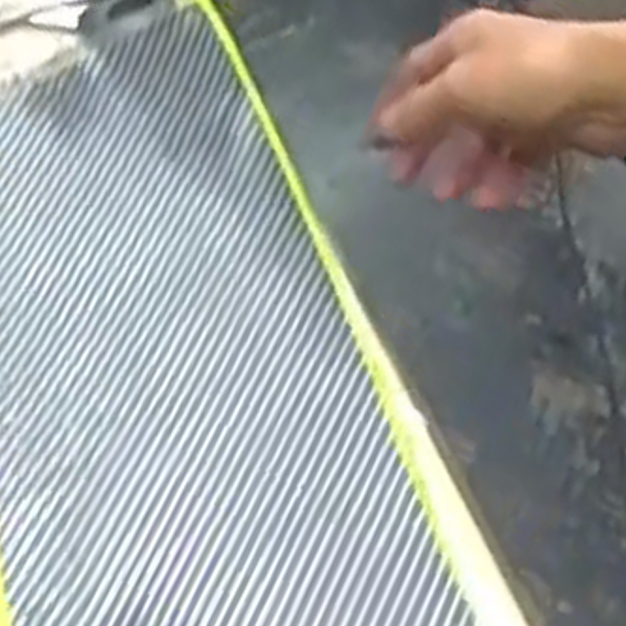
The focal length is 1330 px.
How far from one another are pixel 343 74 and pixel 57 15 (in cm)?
109.6

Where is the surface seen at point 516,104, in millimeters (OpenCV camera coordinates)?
(83, -85, 536)

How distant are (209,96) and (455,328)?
0.92m

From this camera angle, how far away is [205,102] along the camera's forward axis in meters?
0.72

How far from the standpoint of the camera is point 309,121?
1841mm

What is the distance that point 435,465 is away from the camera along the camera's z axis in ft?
1.91

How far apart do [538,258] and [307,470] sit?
42.58 inches

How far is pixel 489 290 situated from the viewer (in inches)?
63.46

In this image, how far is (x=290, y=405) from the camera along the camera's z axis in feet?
1.99

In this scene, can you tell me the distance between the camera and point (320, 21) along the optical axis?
1.85 m

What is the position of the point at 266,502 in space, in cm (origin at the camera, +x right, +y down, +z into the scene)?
(-2.0, 8.2, 58.6)

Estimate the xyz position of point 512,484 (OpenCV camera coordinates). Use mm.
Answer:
(225, 193, 1490)

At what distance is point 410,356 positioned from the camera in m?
1.58

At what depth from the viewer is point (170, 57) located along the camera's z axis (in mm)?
738

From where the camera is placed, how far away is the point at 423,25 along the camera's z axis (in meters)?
1.84
